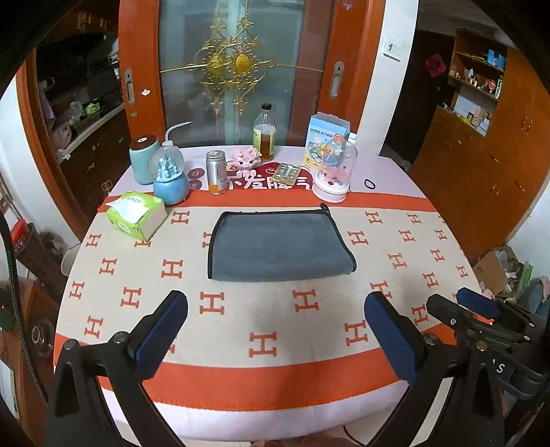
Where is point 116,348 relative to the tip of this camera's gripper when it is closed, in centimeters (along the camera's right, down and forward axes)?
(-6.4, 1.2, -7.2)

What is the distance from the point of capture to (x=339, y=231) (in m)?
0.507

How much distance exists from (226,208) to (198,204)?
8.0cm

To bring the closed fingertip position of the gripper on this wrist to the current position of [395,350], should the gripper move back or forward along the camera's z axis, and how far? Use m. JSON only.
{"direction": "back", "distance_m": 0.057}

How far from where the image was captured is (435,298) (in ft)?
0.441

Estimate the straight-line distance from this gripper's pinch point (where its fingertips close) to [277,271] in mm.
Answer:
273

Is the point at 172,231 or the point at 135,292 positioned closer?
the point at 135,292

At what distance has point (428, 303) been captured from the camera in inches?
5.45

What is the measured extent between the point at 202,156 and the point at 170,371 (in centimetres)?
67.1

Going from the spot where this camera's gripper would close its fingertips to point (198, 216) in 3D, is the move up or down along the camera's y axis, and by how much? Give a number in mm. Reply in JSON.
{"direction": "up", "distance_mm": 75}

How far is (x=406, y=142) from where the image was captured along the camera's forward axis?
2.489 metres

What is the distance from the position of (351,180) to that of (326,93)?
363 mm

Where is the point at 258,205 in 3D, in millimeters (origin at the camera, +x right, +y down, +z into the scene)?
(-40, -71, 543)

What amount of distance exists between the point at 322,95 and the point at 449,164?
169.7cm

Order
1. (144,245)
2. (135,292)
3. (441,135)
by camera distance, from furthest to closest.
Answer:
(441,135) → (144,245) → (135,292)

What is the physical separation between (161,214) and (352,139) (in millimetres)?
714

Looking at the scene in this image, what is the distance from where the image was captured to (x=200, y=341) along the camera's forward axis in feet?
1.015

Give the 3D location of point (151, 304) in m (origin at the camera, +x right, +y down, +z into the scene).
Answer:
(-0.233, 0.137, 0.337)

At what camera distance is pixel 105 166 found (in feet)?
4.133

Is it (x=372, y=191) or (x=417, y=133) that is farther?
(x=417, y=133)

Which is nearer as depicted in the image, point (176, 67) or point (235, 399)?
point (235, 399)

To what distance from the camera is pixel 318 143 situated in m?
0.634

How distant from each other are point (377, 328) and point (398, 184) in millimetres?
787

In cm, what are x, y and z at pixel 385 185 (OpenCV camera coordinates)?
(41.1, -17.5, 68.6)

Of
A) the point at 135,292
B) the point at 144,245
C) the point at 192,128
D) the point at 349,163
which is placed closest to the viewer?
the point at 135,292

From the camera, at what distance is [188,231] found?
46.4 cm

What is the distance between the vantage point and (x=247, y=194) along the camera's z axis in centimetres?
57.0
